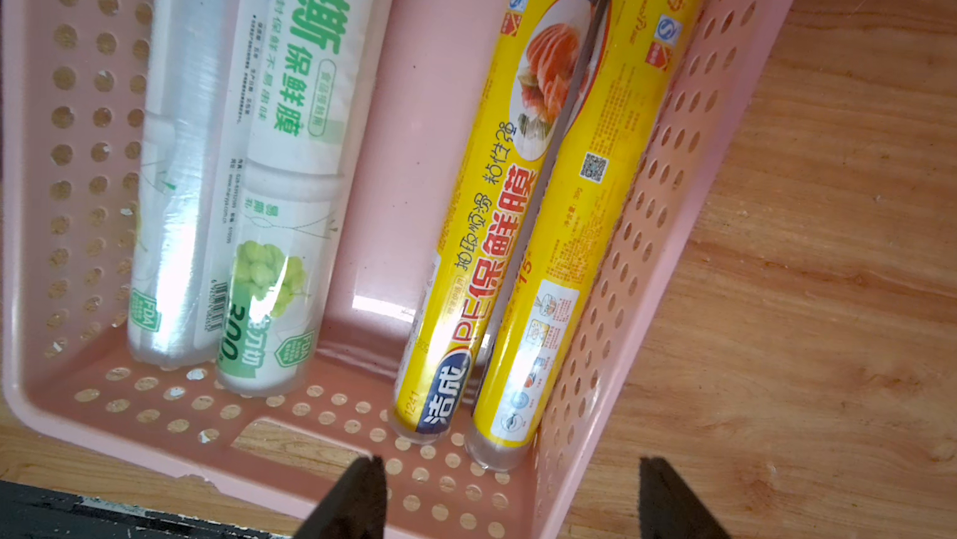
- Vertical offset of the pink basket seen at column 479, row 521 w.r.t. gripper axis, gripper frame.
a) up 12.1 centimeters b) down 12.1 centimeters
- b) down 12.1 centimeters
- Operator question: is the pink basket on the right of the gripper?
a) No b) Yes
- a) No
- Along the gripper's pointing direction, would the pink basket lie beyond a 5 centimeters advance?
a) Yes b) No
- a) Yes
